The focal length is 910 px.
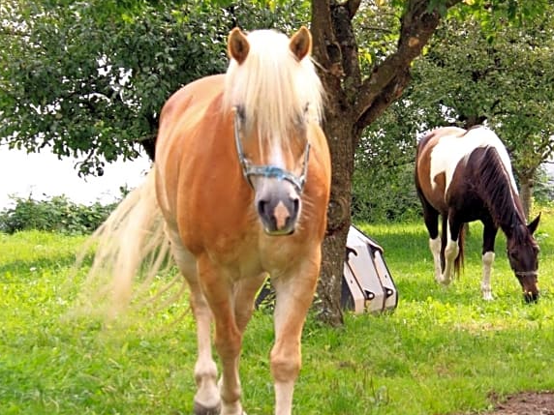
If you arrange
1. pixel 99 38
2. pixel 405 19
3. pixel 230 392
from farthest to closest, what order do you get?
pixel 99 38, pixel 405 19, pixel 230 392

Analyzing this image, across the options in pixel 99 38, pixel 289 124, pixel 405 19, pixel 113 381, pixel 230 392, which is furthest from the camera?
pixel 99 38

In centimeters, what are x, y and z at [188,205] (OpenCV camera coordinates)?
(-45, -1, 465)

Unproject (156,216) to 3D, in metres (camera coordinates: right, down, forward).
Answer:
(-0.80, 0.06, 6.13)

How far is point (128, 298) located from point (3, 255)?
684cm

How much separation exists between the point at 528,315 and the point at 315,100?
16.9 ft

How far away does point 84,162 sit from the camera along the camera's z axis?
12.9 meters

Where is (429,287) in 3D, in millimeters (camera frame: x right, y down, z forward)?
(1736, 915, 10322)

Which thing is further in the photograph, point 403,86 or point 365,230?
point 365,230

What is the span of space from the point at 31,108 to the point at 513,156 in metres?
7.81

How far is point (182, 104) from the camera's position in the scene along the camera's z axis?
6008mm

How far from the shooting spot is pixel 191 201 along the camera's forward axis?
4603 mm

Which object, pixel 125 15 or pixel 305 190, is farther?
pixel 125 15

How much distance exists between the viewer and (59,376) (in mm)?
5597

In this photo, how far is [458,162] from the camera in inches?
417

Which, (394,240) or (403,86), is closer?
(403,86)

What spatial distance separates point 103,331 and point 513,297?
16.2ft

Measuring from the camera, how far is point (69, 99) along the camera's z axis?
12.1 m

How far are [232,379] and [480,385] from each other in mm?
1953

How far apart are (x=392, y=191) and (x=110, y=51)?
8.32m

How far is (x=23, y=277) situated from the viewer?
10035 millimetres

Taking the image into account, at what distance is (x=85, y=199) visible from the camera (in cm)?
1776

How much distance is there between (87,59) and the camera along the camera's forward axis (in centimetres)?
1190
